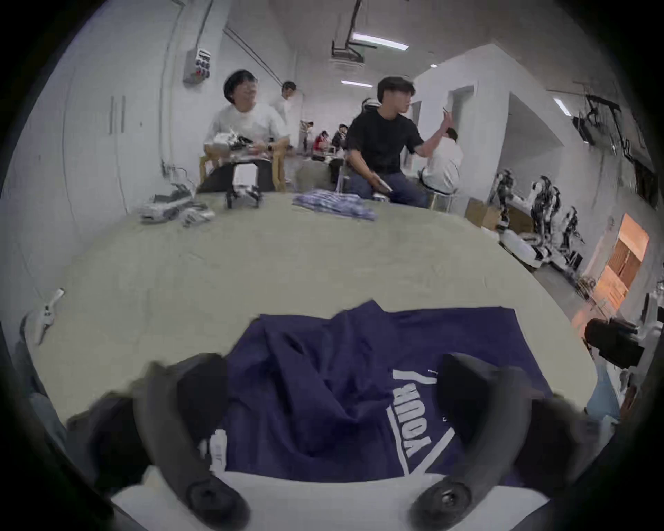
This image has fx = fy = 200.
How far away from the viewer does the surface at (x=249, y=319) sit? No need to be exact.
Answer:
~0.3 metres.
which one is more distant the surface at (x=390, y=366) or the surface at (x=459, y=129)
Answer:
The surface at (x=459, y=129).
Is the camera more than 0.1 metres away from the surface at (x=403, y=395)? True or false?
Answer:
True.
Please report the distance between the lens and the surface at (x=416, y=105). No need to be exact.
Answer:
~3.7 metres.
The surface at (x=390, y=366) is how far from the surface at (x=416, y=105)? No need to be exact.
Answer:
~5.9 metres.
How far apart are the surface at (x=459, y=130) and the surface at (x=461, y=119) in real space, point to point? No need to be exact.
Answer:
~0.2 metres.
